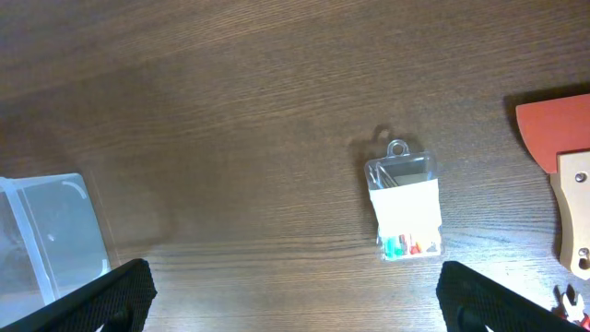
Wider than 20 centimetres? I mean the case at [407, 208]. No.
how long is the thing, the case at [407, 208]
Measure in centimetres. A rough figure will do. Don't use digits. Thirteen centimetres.
